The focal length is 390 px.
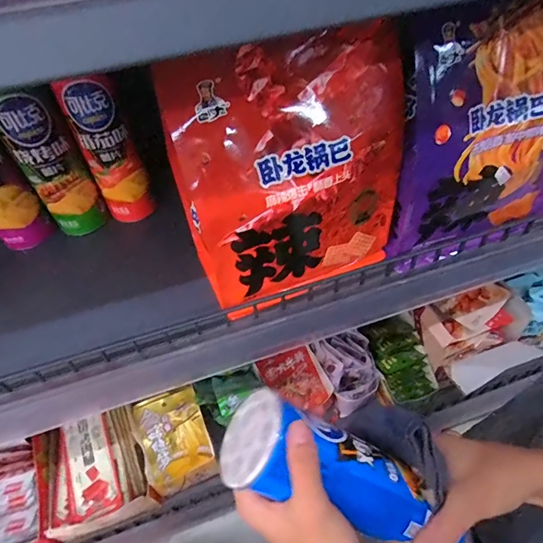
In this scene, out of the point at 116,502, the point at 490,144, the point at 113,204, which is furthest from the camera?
the point at 116,502

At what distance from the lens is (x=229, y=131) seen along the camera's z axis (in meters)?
0.313

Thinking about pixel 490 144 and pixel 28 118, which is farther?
pixel 28 118

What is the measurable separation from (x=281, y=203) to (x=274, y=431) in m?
0.184

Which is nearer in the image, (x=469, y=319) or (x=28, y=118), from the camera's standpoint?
(x=28, y=118)

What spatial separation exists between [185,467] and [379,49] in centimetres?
61.3

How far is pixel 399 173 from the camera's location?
14.84 inches

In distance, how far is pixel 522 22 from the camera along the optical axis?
330mm

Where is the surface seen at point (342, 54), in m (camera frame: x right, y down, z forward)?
(0.057, -0.172, 0.311)

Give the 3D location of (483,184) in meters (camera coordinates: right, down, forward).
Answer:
(0.204, -0.083, 0.377)

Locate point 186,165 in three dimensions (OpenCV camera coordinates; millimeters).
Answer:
(-68, -85, 314)

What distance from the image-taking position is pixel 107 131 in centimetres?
43.4

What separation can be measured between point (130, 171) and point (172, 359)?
0.235 metres

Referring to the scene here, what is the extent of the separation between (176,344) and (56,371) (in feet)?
0.367

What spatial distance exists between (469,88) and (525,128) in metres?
0.071

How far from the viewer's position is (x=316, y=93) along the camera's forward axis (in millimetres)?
322

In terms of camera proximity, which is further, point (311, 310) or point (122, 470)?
point (122, 470)

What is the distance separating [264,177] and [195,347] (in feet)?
0.609

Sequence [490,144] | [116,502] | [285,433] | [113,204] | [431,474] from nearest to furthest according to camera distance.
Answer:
[285,433], [431,474], [490,144], [113,204], [116,502]

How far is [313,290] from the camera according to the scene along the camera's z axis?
1.349 feet

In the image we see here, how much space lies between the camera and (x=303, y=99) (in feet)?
1.050

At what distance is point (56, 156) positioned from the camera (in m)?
0.434

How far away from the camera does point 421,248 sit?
424 mm
